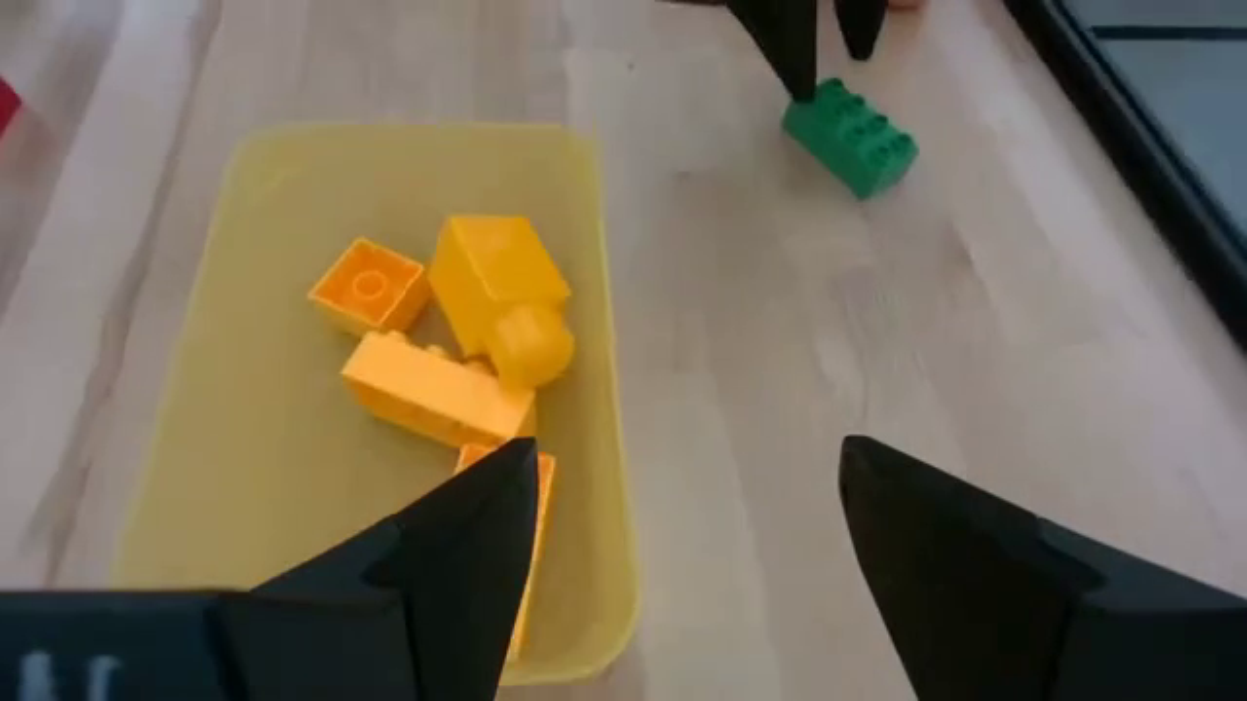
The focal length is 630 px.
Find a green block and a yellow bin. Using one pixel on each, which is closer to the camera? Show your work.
Green block: at (850, 137), depth ≈ 30.2 cm
Yellow bin: at (279, 474), depth ≈ 22.0 cm
Compare the depths: 22.0 < 30.2
Answer: yellow bin
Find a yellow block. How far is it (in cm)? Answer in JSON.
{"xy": [425, 392], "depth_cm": 20.5}
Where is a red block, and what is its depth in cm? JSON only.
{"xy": [10, 104], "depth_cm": 28.8}
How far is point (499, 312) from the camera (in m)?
0.20
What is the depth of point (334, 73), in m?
0.32
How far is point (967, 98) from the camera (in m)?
0.36
